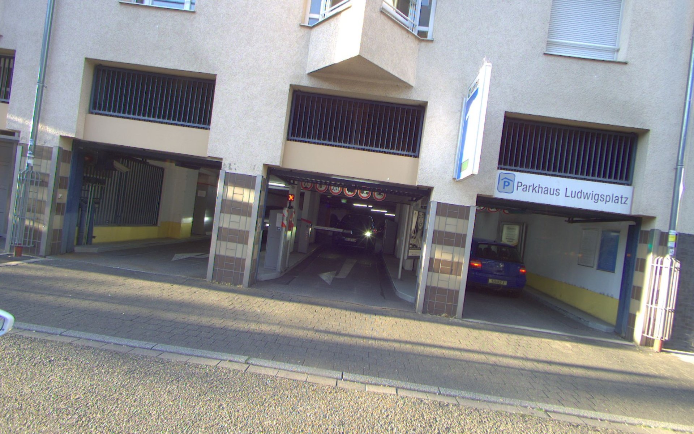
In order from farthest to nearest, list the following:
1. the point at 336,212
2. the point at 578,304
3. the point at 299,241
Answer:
1. the point at 336,212
2. the point at 299,241
3. the point at 578,304

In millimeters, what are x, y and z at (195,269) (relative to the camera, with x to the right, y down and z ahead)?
(-3396, 904, 7878)

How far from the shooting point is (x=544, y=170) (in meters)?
8.06

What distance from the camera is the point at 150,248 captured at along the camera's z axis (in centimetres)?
985

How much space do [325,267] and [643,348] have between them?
291 inches

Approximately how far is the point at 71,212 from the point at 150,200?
550 cm

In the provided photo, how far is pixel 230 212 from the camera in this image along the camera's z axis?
21.9ft

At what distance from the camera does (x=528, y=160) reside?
7.87m

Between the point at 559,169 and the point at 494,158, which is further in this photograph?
the point at 559,169

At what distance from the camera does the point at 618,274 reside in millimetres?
7513

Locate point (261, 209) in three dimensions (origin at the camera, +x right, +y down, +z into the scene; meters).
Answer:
(-1.68, -0.32, 6.88)

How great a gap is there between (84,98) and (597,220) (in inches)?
432

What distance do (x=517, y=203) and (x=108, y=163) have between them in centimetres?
911

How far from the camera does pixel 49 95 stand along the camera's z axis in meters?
6.87

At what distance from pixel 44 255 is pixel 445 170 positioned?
778 cm

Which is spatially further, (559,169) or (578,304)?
(578,304)

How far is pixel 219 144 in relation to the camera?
6.73 m

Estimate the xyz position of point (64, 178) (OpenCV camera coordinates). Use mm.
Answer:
(-5634, -917, 7082)

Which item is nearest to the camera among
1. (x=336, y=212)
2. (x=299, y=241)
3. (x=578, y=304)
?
(x=578, y=304)

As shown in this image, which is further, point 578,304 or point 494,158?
point 578,304

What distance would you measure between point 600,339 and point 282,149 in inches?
267

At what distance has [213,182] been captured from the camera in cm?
1456

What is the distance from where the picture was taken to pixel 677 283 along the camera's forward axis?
625cm
